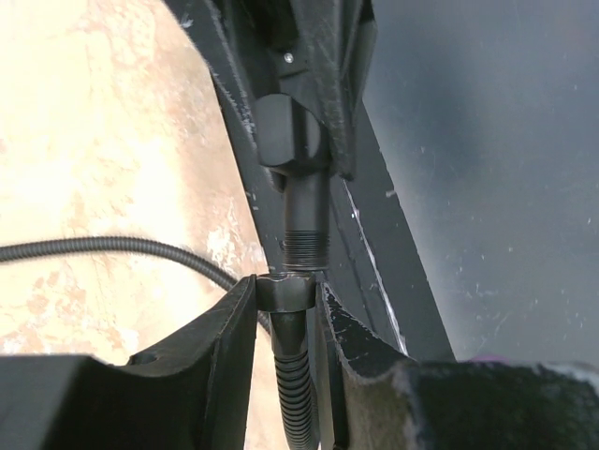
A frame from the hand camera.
Of pixel x=262, y=418 and pixel x=571, y=274, nearest the camera position is pixel x=262, y=418.
Of pixel x=584, y=78 and pixel x=219, y=21, nearest the camera position is pixel x=219, y=21.
Of pixel x=578, y=23 and pixel x=430, y=222, nearest the camera position is pixel x=430, y=222.
As the crow flies, pixel x=430, y=222 to pixel x=578, y=23 is 342 mm.
The scene depth at pixel x=433, y=186 is 391 mm.
The Euclidean distance from pixel x=433, y=186 to pixel x=262, y=418 measures 288 mm.
